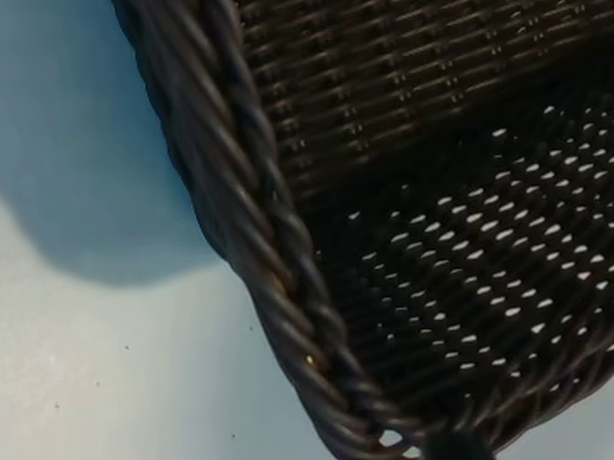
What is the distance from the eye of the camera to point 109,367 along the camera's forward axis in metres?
0.201

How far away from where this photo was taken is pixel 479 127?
225 mm

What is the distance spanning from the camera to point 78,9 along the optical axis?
181 millimetres

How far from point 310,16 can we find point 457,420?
0.094 m

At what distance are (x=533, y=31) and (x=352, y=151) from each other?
6.1cm

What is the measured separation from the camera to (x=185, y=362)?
0.212 meters

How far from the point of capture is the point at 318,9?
198 millimetres

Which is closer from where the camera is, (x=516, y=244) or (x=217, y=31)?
(x=217, y=31)

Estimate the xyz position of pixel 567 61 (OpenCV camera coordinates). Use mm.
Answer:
(70, -45, 235)

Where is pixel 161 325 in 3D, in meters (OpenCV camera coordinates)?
(-0.034, 0.022, 0.206)

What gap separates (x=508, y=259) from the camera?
0.643 feet

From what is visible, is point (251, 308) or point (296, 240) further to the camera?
point (251, 308)

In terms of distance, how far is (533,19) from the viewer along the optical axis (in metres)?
0.228

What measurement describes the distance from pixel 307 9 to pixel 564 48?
0.078 m

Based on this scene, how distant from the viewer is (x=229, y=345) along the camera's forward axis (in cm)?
21.9

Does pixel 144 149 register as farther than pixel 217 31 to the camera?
Yes

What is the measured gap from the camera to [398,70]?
21.1 cm

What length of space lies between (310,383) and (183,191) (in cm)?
6.7

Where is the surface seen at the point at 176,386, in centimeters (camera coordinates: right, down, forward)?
(-3.1, 3.8, 21.2)

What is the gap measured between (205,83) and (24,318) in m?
0.079

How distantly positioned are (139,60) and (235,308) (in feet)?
0.221
